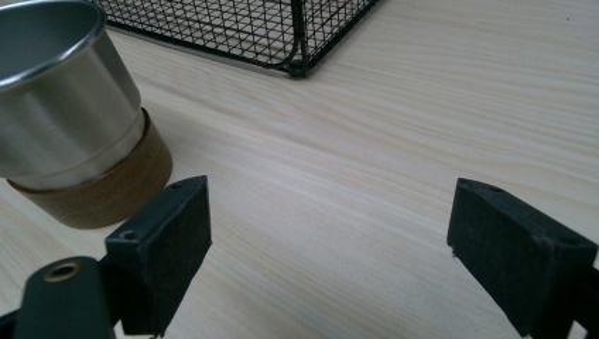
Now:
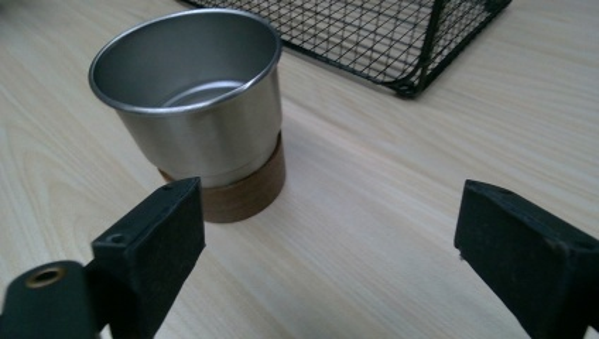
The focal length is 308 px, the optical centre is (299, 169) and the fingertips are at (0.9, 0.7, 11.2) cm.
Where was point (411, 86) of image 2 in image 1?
[295, 64]
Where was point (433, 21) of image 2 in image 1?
[294, 0]
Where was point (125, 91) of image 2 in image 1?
out of view
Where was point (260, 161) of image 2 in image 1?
[125, 147]
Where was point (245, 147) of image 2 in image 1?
[92, 129]
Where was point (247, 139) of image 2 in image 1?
[92, 118]
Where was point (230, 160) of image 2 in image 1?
[83, 144]
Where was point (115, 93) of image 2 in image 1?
out of view
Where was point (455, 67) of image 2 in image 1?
[346, 43]
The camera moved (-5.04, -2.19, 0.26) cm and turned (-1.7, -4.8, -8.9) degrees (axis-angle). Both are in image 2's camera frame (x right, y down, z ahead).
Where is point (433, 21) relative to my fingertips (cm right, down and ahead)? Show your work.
Match in image 1: (294, 0)
Lens distortion: small
Corrected for the turn = (294, 0) rotated by (1.7, 4.8, 8.9) degrees = (347, -10)
Parallax in x = 347 - 433 = -86 px
Pixels from centre = 347 - 299 = 48 px
Depth = (focal length × move right - pixels from centre × move ahead) / parallax = (308 × (-5.04) - 48 × 0.26) / (-86) = (-1552.32 - 12.48) / (-86) = -1564.8 / (-86) = 18.2 cm
Right of the camera = (x - centre x) × depth / focal length = (433 - 299) × 18.2 / 308 = 7.9 cm
Down from the camera = (y - centre y) × depth / focal length = (21 - 169) × 18.2 / 308 = -8.7 cm
Offset = (right, down, depth) - fingertips = (7.9, -8.7, 18.2) - (0.9, 0.7, 11.2) = (7.0, -9.4, 7.0) cm
Would closing now pinch that exact spot? no
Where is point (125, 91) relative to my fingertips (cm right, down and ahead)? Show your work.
Match in image 1: out of view, so can't triangulate
Depth ≈ 14.3 cm
Right of the camera = (x - centre x) × depth / focal length = (125 - 299) × 14.3 / 308 = -8.1 cm
Down from the camera = (y - centre y) × depth / focal length = (91 - 169) × 14.3 / 308 = -3.6 cm
Offset = (right, down, depth) - fingertips = (-8.1, -3.6, 14.3) - (0.9, 0.7, 11.2) = (-9.0, -4.3, 3.1) cm
Would closing now pinch that exact spot? no
